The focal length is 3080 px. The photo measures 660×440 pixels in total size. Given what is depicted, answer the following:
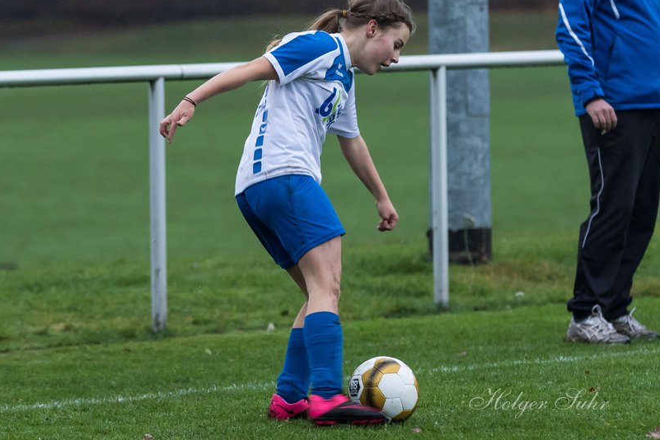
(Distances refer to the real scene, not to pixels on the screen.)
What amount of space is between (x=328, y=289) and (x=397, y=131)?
88.8 ft

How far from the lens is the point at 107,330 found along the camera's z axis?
49.0ft

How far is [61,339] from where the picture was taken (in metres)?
14.7

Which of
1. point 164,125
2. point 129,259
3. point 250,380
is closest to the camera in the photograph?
point 164,125

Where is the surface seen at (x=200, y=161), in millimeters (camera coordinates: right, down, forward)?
(-1329, -597, 31607)

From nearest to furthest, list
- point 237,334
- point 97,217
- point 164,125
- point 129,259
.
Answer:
point 164,125, point 237,334, point 129,259, point 97,217

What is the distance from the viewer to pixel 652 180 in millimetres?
13489

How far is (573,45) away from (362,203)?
12750 mm

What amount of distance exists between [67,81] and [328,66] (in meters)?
4.12

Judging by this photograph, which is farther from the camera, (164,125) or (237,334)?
(237,334)

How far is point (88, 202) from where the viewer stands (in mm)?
26748

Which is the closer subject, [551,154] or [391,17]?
[391,17]

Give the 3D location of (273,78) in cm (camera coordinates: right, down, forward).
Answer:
(-19, -47, 1023)

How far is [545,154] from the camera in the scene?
3233 centimetres

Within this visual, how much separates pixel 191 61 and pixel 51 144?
2900cm

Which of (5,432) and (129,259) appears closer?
(5,432)

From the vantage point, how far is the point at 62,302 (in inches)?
641

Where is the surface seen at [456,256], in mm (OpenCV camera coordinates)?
(717, 207, 17422)

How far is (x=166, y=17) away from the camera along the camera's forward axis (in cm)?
7832

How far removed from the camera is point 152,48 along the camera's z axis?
75.1 metres

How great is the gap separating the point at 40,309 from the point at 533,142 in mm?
18989

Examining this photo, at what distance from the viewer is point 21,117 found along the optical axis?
43.5 meters

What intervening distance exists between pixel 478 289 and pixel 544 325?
2134 millimetres
